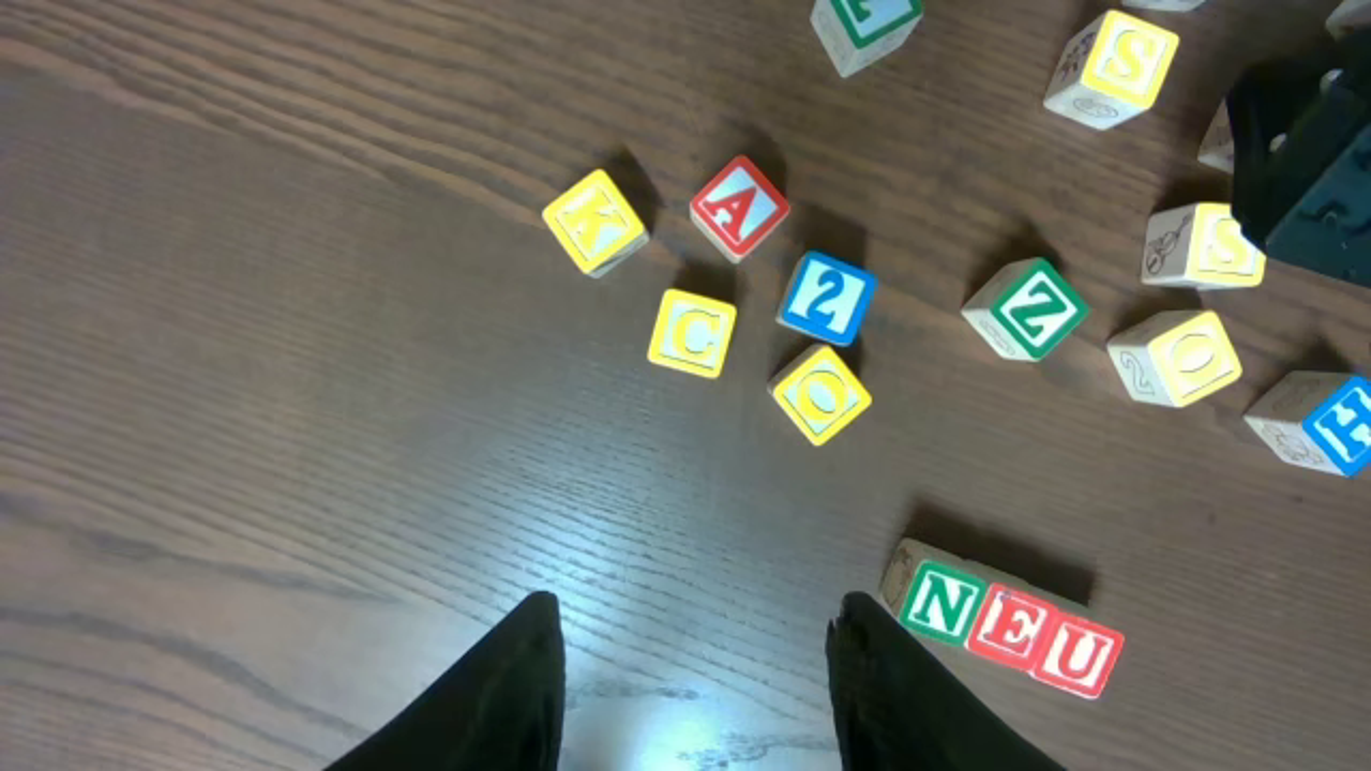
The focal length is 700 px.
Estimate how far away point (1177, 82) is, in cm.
29.2
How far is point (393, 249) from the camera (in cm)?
30.3
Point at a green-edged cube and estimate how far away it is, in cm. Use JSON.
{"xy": [849, 35], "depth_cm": 26.4}
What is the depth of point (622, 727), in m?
0.32
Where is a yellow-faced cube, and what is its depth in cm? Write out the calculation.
Pixel: (821, 395)
Edges: (794, 363), (846, 426)
Size in the image = √((846 - 794)² + (426 - 363)²) = 82 px
Real size ≈ 3.3 cm
Depth = focal length × real size / size in the image = 700 × 3.3 / 82 = 28.2 cm
